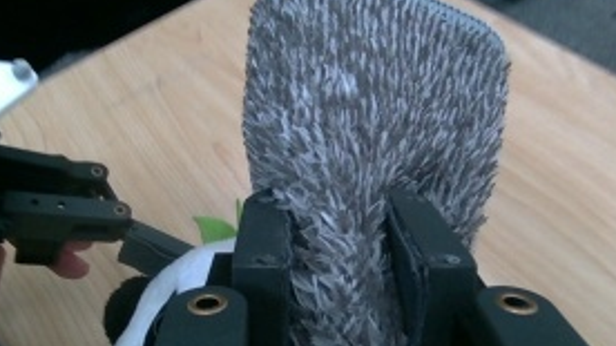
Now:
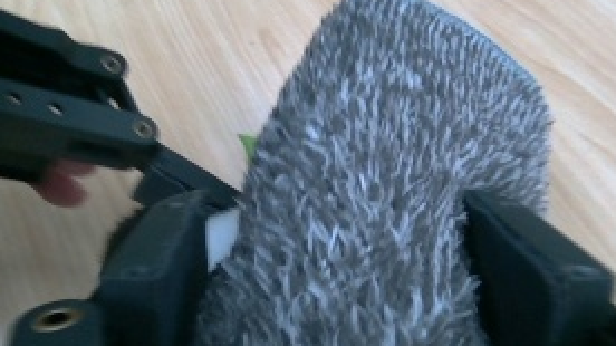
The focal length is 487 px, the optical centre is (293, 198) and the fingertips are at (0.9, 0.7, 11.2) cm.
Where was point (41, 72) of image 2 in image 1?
[51, 185]
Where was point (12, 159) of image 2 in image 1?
[34, 247]
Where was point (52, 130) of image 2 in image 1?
[60, 220]
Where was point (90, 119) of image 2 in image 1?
[84, 208]
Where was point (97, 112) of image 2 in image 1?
[88, 203]
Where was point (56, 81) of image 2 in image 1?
[62, 189]
